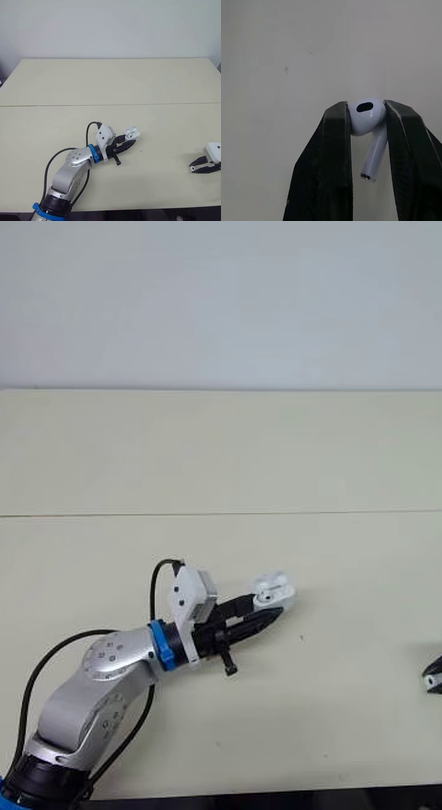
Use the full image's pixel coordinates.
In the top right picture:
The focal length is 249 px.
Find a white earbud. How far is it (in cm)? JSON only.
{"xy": [365, 123], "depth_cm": 9.0}
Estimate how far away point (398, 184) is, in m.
0.073
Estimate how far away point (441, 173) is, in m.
0.062
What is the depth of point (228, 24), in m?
0.144
